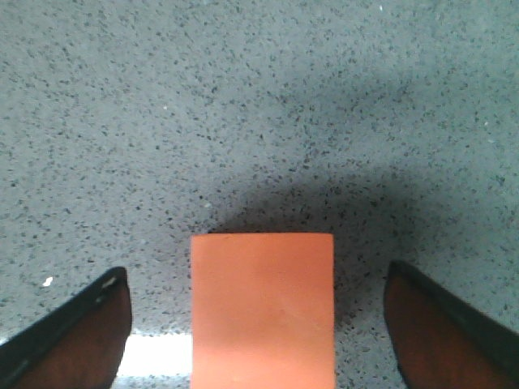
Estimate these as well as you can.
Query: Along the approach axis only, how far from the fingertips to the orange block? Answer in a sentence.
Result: Depth-wise, along the approach, the orange block lies in front of the fingers by 4.1 cm.
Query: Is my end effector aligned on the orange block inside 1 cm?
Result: Nope
